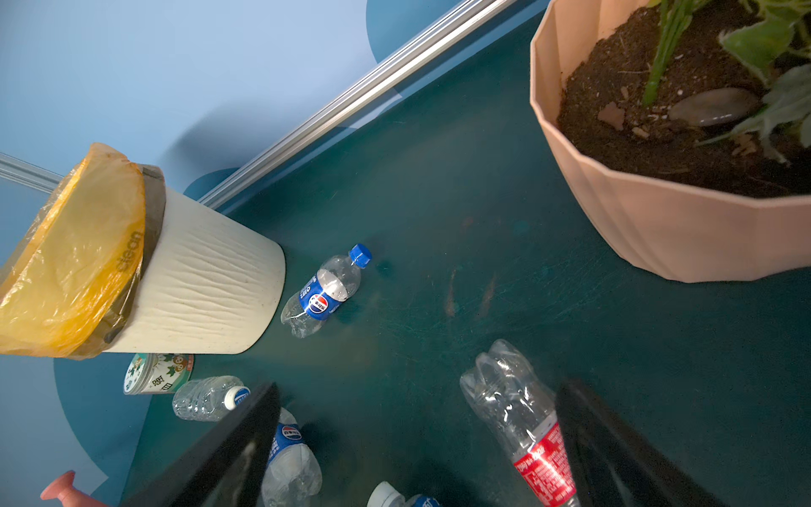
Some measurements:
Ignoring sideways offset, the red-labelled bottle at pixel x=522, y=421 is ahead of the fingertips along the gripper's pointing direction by 2.9 inches.
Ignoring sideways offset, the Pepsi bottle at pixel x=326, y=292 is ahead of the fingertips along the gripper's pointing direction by 10.3 inches.
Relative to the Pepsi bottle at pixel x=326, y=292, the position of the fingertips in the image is lower.
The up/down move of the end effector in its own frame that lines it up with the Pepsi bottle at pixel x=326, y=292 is 5.9 inches down.
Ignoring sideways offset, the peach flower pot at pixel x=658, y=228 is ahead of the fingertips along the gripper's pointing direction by 3.0 inches.
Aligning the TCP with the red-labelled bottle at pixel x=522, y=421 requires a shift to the right.
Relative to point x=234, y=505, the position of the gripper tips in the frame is higher.
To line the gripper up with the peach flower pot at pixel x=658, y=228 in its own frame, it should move 5.1 inches to the right and 1.0 inches up.
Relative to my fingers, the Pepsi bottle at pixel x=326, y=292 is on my left.
